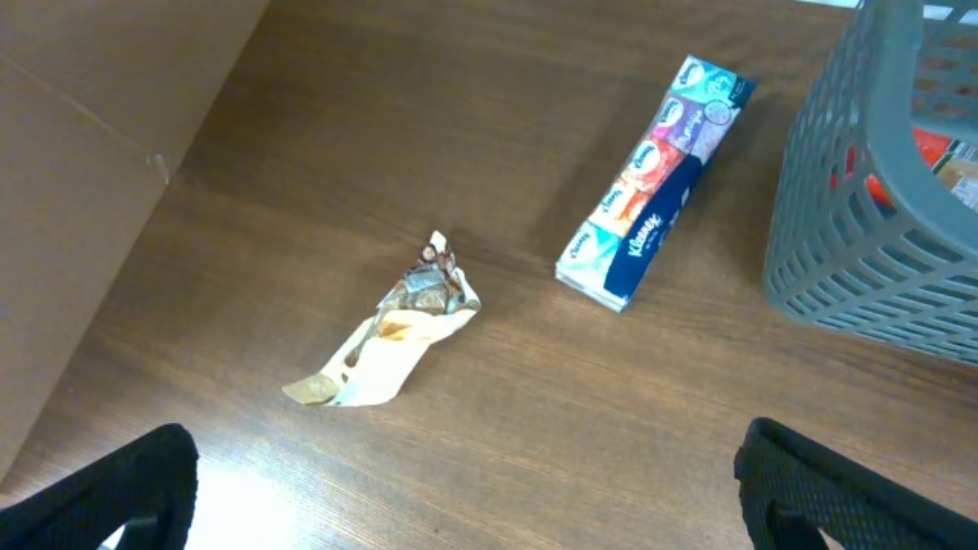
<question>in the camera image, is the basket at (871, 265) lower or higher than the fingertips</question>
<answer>In the camera image, the basket at (871, 265) appears higher than the fingertips.</answer>
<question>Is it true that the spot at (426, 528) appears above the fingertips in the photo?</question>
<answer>No.</answer>
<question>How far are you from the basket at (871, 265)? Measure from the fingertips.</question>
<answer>29.8cm away.</answer>
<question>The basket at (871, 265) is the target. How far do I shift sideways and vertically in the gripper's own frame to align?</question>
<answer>Move the gripper 22.4cm to the right and 4.8cm down.</answer>
